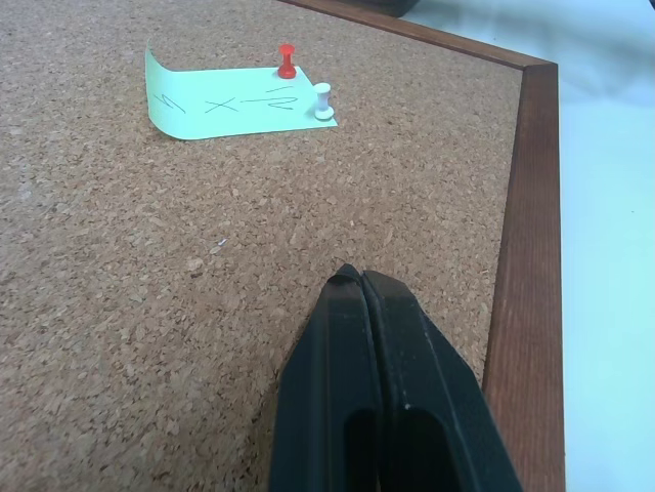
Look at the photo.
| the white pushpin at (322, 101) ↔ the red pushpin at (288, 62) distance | 1.4 inches. |
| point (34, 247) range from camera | 4.1 inches. |
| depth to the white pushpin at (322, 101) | 6.1 inches. |
